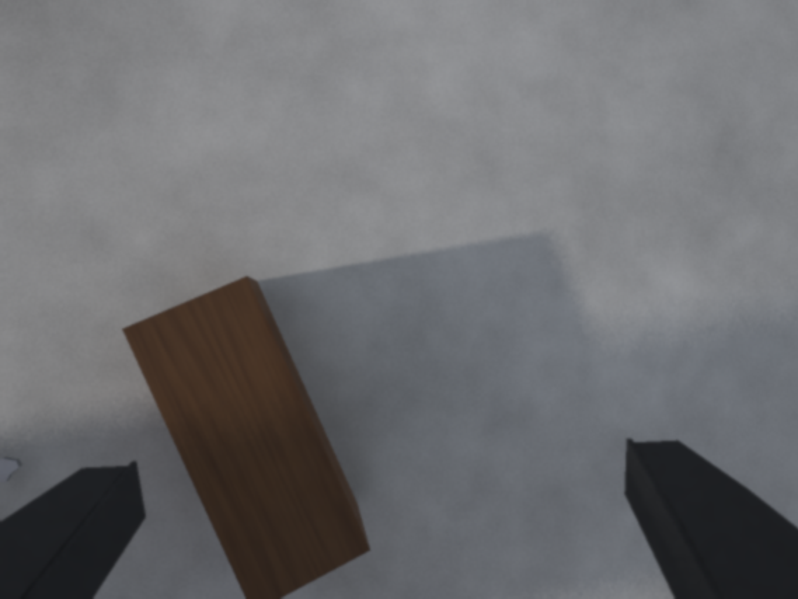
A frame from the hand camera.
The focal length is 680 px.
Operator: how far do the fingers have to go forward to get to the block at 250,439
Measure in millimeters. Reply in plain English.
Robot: Ignoring sideways offset, the block at 250,439 is ahead of the fingertips along the gripper's axis by 67 mm.
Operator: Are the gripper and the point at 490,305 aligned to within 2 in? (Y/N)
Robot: Y
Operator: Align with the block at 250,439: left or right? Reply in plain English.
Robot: Horizontally, the block at 250,439 is offset from the gripper to the left.
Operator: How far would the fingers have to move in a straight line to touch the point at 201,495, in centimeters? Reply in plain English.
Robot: The straight-line distance between the gripper tips and the point at 201,495 is 9.1 cm.
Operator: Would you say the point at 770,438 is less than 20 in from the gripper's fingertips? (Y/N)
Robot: Y
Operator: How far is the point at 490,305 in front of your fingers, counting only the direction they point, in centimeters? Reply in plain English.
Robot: The remaining forward travel before the fingers are even with the point at 490,305 is 13.4 cm.
